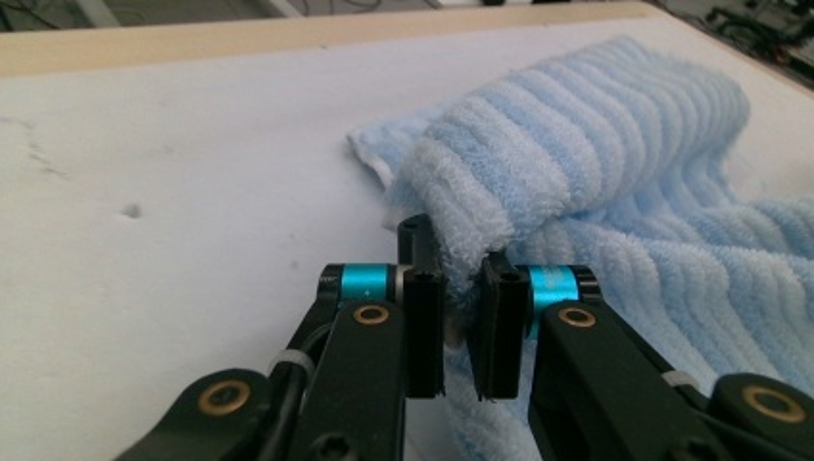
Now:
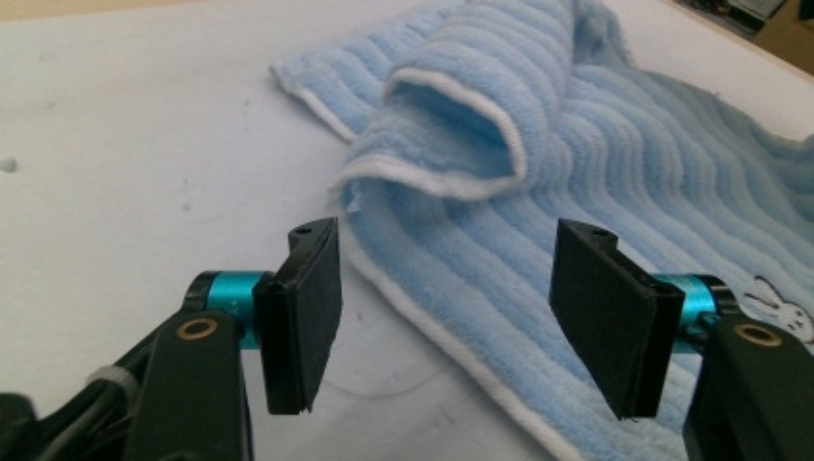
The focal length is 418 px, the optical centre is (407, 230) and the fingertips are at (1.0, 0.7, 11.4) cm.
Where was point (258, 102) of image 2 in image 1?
[338, 170]
